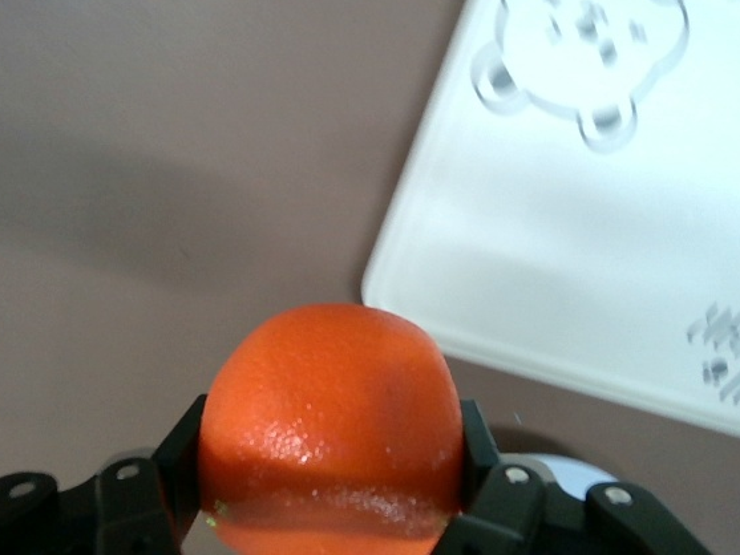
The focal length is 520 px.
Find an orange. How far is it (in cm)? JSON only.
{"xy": [331, 448], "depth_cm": 11.3}
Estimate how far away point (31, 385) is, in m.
0.345
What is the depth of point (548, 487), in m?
0.112
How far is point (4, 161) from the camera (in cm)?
29.8
